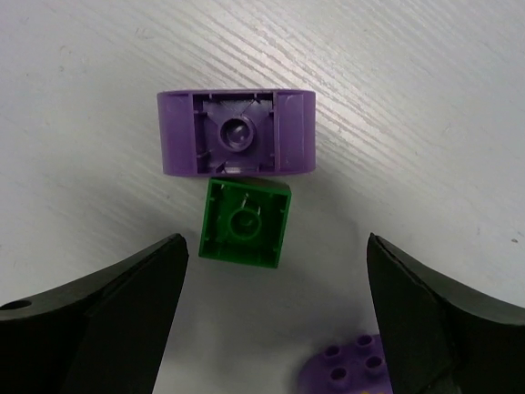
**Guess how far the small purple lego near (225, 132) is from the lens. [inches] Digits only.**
5.2

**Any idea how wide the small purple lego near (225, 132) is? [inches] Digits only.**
1.2

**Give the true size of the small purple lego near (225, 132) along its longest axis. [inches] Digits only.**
2.3

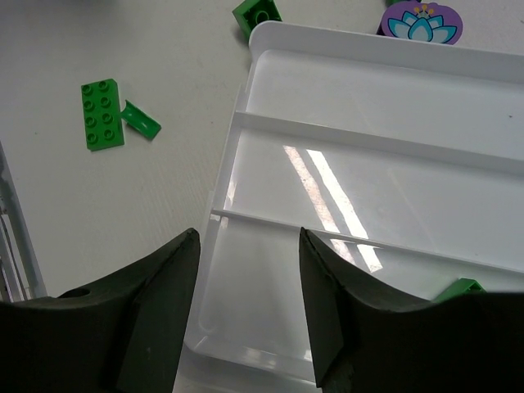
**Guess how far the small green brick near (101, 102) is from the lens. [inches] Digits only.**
11.6

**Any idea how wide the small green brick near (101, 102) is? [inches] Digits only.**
1.3

